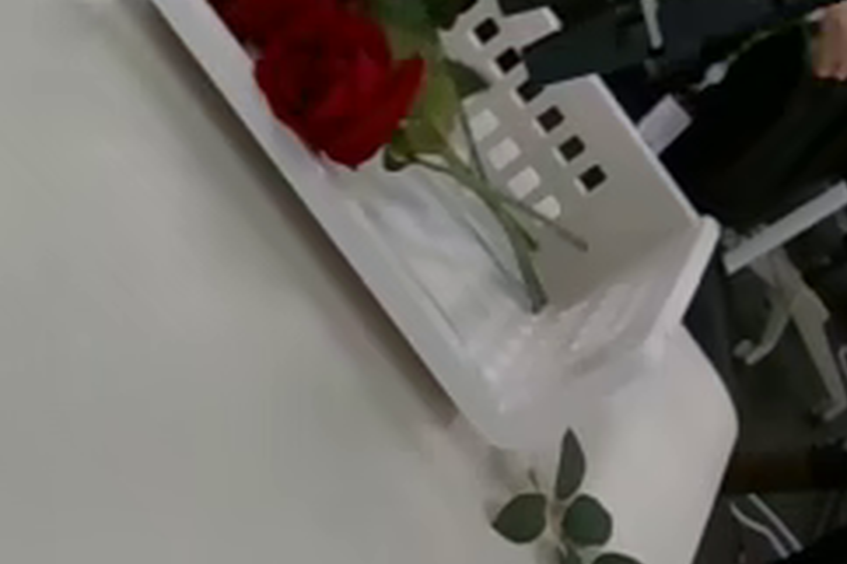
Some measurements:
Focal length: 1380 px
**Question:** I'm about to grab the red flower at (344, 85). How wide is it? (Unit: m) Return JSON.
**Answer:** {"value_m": 0.082}

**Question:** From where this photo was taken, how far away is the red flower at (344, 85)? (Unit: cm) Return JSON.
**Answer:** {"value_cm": 73.9}

